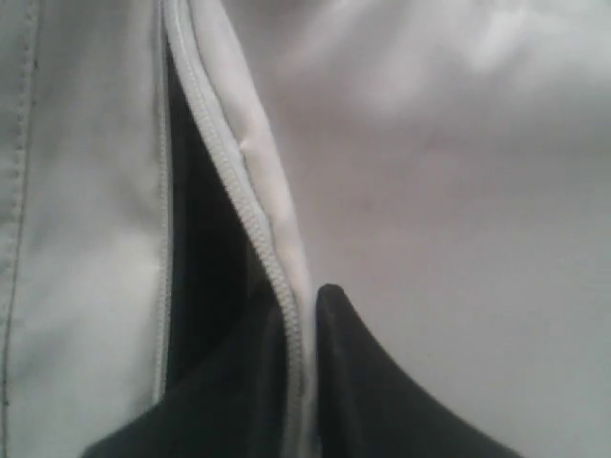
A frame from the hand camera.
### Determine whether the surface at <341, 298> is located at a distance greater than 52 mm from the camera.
yes

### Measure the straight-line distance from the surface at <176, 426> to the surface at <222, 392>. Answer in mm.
11

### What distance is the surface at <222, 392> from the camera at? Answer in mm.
73

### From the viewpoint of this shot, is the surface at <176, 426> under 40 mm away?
no

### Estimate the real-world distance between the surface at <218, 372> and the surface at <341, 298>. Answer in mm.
42

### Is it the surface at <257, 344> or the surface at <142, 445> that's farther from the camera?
surface at <257, 344>

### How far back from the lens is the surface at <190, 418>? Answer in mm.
66

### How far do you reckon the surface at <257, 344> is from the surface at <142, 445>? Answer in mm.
33

